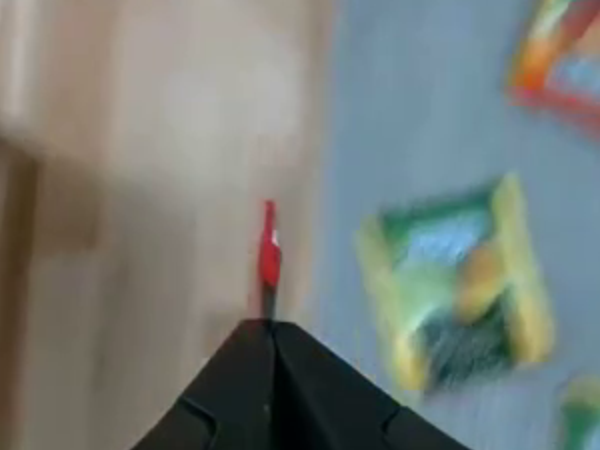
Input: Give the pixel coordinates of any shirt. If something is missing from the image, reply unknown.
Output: unknown
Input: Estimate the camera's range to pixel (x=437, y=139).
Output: 28.2 cm
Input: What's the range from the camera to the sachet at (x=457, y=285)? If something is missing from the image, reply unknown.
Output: 28.0 cm
